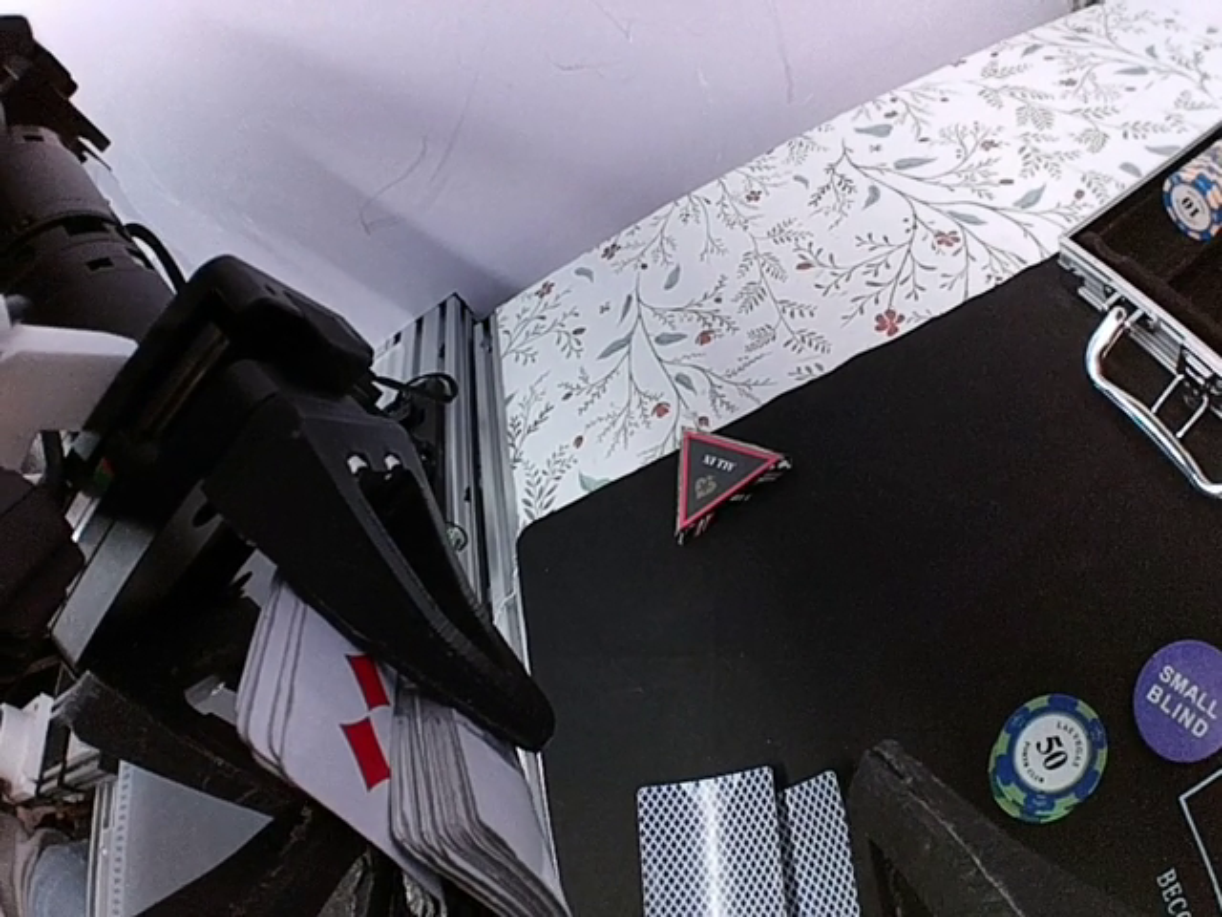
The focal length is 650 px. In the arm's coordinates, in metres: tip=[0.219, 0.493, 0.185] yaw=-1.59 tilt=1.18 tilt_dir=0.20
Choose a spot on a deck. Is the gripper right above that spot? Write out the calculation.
Deck: at (449, 784)
Where the gripper would land: (832, 838)
Offset right in the image ~ -0.016 m
Offset up in the image ~ -0.001 m
Image right, in the arm's axes = (cos(yaw), sin(yaw)) = (cos(-1.59), sin(-1.59)) = (-0.019, -1.000)
Image up, in the arm's axes = (-sin(yaw), cos(yaw)) = (1.000, -0.019)
Move = offset right * image right + offset up * image up = -0.016 * (-0.019, -1.000) + (-0.001) * (1.000, -0.019) = (-0.001, 0.016) m
New position = tip + move = (0.219, 0.493) + (-0.001, 0.016) = (0.218, 0.509) m
Distance to move = sqrt((-0.001)**2 + 0.016**2) = 0.016 m
Lined up (within 0.02 m)? 0.016 < 0.02, so yes
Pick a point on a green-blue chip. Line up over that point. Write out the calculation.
Green-blue chip: at (1047, 757)
Where the gripper would land: (832, 838)
Offset right in the image ~ 0.083 m
Offset up in the image ~ 0.008 m
Image right, in the arm's axes = (cos(yaw), sin(yaw)) = (cos(-1.59), sin(-1.59)) = (-0.019, -1.000)
Image up, in the arm's axes = (-sin(yaw), cos(yaw)) = (1.000, -0.019)
Move = offset right * image right + offset up * image up = 0.083 * (-0.019, -1.000) + 0.008 * (1.000, -0.019) = (0.006, -0.083) m
New position = tip + move = (0.219, 0.493) + (0.006, -0.083) = (0.225, 0.410) m
Distance to move = sqrt(0.006**2 + (-0.083)**2) = 0.083 m
Already lined up (within 0.02 m)? 0.083 >= 0.02, so no
